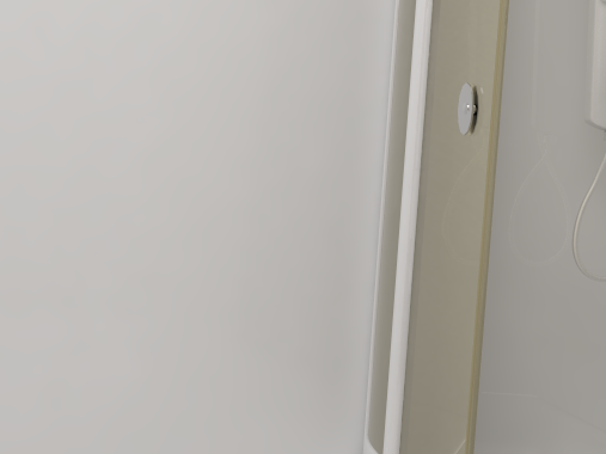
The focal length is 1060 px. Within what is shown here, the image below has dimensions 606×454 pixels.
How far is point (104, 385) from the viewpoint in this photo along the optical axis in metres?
2.64

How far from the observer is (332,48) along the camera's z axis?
8.88ft

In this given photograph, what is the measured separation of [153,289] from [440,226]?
773 mm

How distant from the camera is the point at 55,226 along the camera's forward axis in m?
2.59

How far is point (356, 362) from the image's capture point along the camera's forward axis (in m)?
2.77

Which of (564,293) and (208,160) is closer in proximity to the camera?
(208,160)

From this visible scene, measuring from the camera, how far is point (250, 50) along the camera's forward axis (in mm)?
2663

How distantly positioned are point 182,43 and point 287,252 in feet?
1.93

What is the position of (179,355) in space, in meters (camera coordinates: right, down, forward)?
(-0.31, 0.33, 2.67)

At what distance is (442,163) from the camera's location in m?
2.30

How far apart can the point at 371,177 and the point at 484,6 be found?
2.16 feet

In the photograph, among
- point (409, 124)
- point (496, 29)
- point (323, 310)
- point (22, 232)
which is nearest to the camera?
point (496, 29)

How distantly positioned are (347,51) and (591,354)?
1045 mm

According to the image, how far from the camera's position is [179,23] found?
2.62 m

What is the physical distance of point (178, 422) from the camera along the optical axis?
8.80 feet

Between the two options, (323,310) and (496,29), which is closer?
(496,29)

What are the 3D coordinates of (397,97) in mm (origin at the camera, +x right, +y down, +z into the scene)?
(228, -313, 2573)

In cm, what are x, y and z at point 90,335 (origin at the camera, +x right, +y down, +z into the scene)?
(-53, 27, 262)

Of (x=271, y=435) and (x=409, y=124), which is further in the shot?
(x=271, y=435)

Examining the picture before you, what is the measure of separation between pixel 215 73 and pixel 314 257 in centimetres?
53

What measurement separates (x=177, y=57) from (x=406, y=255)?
2.51 feet

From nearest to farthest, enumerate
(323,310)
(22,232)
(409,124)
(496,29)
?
(496,29), (409,124), (22,232), (323,310)

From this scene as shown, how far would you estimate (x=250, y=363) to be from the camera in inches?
107
